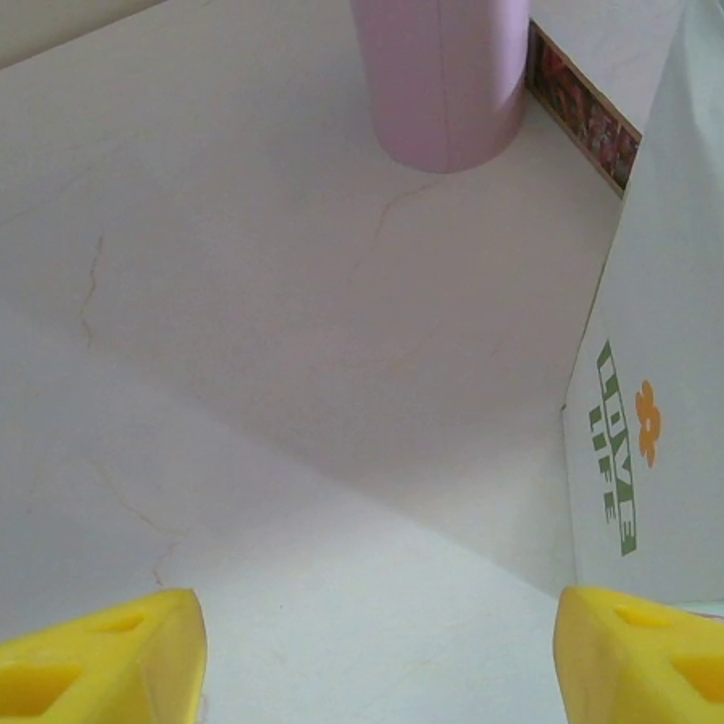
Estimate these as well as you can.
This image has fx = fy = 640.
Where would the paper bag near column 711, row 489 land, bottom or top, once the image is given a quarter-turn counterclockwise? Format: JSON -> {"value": "top"}
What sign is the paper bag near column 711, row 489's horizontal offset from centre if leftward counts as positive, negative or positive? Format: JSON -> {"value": "negative"}
